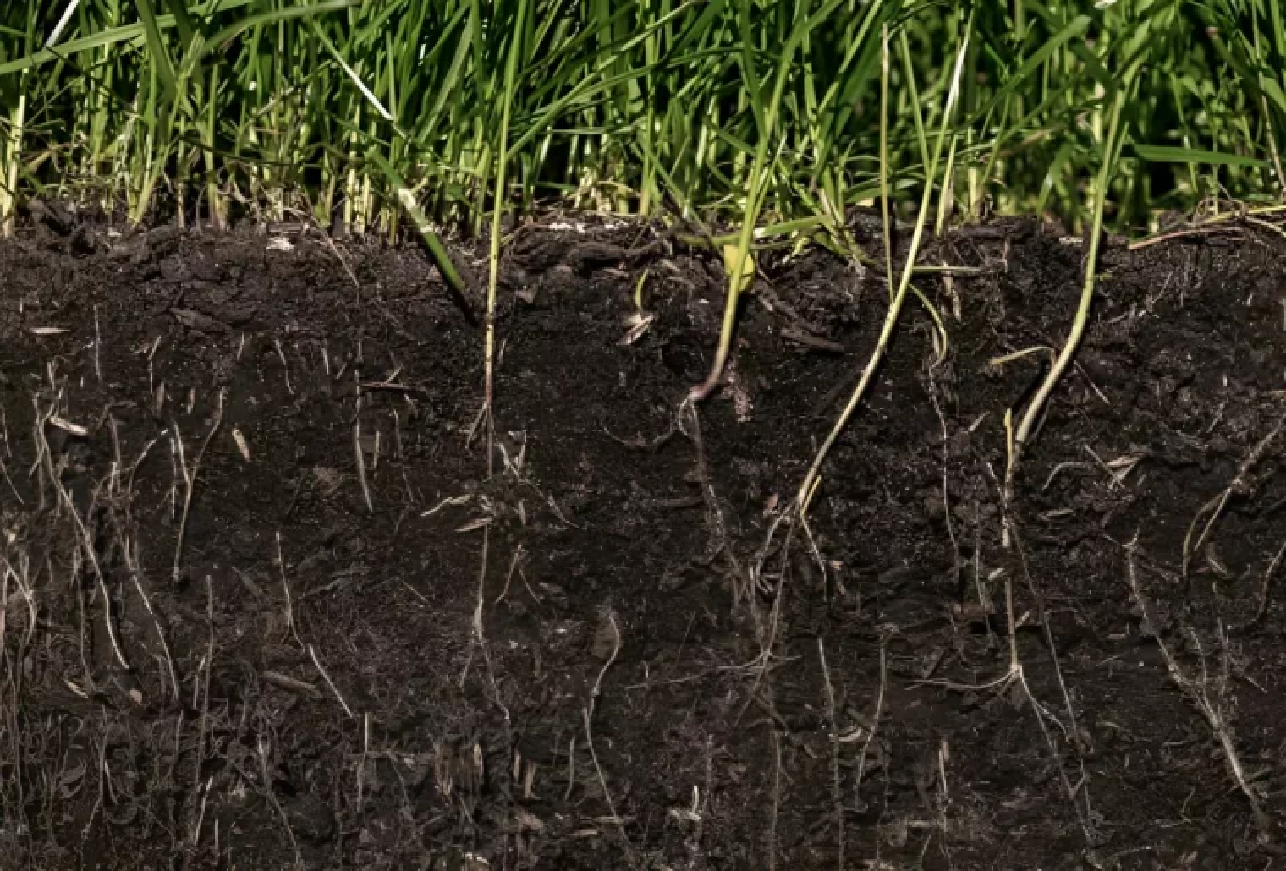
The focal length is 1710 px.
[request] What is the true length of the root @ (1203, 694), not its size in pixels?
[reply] 62 millimeters
